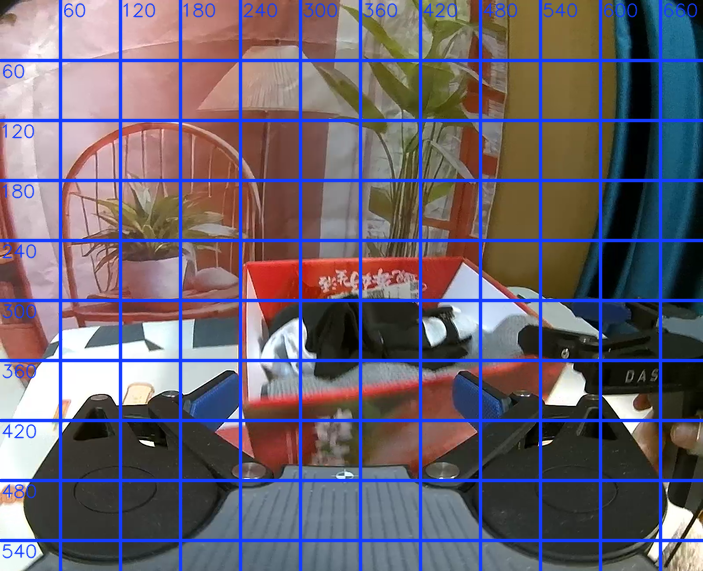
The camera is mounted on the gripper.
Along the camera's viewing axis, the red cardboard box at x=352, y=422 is 220 millimetres out.
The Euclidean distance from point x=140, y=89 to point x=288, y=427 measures 534 millimetres.
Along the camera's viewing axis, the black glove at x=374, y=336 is 294 millimetres out.
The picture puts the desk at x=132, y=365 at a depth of 361 millimetres.
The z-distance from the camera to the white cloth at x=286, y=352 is 285 millimetres.
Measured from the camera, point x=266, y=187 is 522 millimetres away.
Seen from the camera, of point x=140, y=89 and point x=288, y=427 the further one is point x=140, y=89.
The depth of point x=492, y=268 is 737 millimetres.
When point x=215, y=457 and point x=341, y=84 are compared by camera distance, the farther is point x=341, y=84.
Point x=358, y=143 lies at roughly 531 millimetres from the camera.
